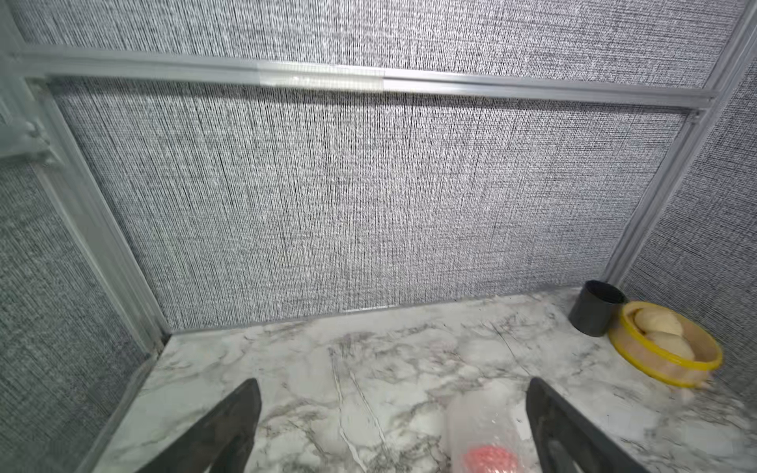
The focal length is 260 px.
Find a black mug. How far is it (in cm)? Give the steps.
Position in the image: (600, 301)
Edges: (579, 330), (611, 284)
Span in pixels = sqrt((611 - 579)^2 + (330 - 284)^2) = 56 px
True span ≈ 12.5 cm
Depth = focal length * true span / span in pixels = 260 * 12.5 / 56 = 58.0 cm
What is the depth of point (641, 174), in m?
0.643
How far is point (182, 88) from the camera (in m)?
0.404
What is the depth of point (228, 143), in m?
0.452
